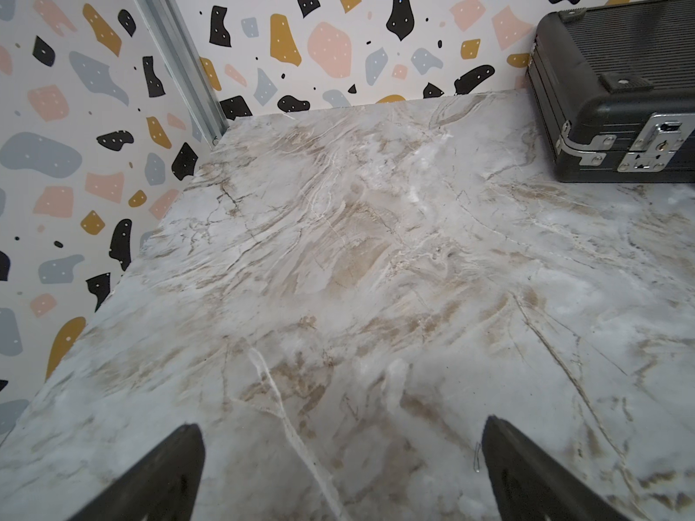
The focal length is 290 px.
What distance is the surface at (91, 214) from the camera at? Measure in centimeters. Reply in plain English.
The distance between the lens and the surface at (91, 214) is 30.1 centimetres.

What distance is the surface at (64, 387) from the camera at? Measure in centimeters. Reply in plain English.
The distance between the lens and the surface at (64, 387) is 20.2 centimetres.

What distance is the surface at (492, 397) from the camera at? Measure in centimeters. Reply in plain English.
The distance between the lens and the surface at (492, 397) is 15.7 centimetres.

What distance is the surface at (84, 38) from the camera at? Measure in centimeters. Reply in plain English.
The distance between the lens and the surface at (84, 38) is 29.3 centimetres.

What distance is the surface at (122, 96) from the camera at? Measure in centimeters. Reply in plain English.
The distance between the lens and the surface at (122, 96) is 33.2 centimetres.

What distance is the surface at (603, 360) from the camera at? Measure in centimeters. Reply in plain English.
The distance between the lens and the surface at (603, 360) is 16.2 centimetres.

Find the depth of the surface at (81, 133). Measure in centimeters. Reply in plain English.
The surface at (81, 133) sits 29.1 centimetres from the camera.

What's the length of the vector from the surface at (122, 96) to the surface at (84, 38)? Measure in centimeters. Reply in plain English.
A straight line from the surface at (122, 96) to the surface at (84, 38) would be 5.1 centimetres long.

